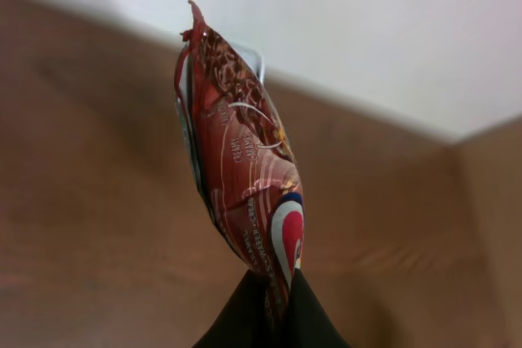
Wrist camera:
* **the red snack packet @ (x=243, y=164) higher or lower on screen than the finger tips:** higher
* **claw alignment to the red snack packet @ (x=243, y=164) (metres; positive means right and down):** -0.006, -0.038
